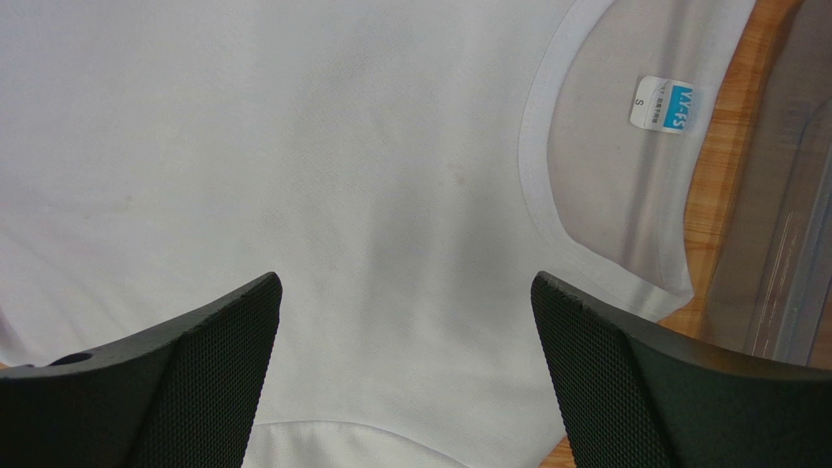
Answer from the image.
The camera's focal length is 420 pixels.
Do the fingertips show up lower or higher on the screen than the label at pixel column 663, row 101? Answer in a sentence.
In the photo, the fingertips appear lower than the label at pixel column 663, row 101.
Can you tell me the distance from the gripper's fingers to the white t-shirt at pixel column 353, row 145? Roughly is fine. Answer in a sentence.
The white t-shirt at pixel column 353, row 145 is located 98 millimetres from the end effector's fingertips.
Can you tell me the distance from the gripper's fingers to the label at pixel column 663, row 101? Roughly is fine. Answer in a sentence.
The label at pixel column 663, row 101 is located 162 millimetres from the end effector's fingertips.
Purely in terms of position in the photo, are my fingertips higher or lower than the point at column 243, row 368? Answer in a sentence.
In the photo, the fingertips appear higher than the point at column 243, row 368.
